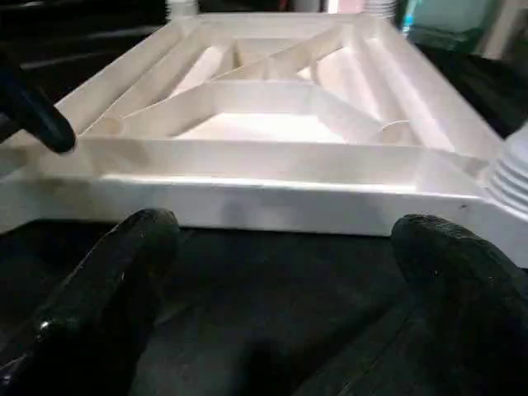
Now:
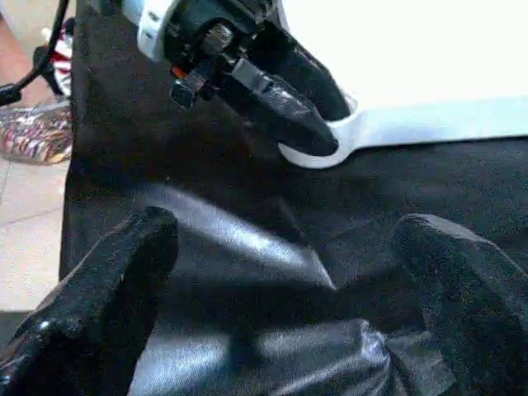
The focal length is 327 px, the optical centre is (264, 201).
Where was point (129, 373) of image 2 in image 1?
on the gripper
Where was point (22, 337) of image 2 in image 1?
on the gripper
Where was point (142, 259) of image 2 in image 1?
on the gripper
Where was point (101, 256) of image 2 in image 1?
on the gripper
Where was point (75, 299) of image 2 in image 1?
on the gripper
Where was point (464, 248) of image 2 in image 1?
on the gripper
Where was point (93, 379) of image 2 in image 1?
on the gripper
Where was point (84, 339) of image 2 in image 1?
on the gripper
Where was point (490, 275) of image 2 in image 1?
on the gripper
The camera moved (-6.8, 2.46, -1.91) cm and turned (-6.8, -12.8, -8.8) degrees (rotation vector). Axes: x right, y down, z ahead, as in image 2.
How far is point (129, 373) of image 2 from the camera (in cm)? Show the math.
Same point in image 1: it moves with the camera, so can't triangulate
Depth ≈ 7.2 cm
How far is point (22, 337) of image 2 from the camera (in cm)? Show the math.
Same point in image 1: it moves with the camera, so can't triangulate
Depth ≈ 5.0 cm
